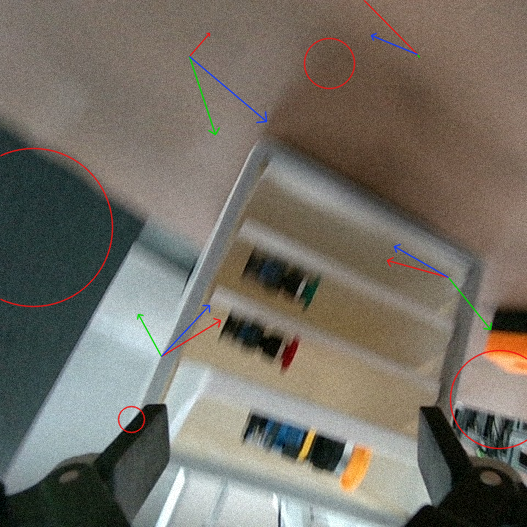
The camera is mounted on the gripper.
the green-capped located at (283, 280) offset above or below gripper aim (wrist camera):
Up by 0.024 m.
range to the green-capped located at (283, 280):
0.454 m.
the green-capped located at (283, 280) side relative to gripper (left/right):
Left.
